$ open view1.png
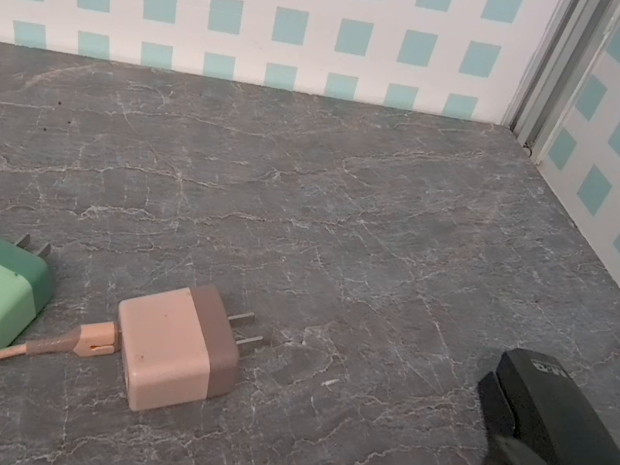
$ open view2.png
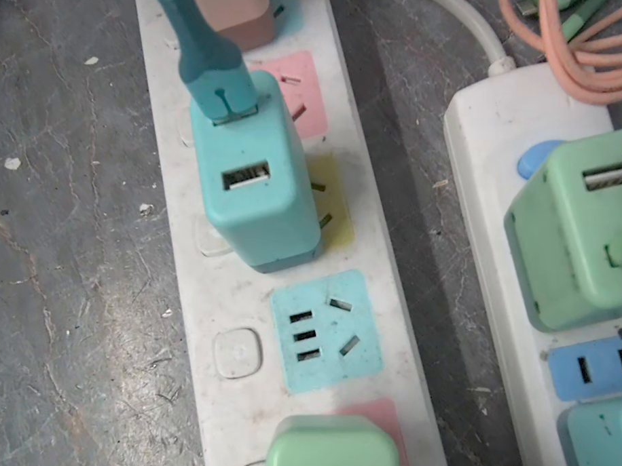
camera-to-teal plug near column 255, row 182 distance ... 0.118 metres
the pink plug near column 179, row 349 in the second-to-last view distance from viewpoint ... 0.212 metres
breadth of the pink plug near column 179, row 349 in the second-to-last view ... 0.048 metres
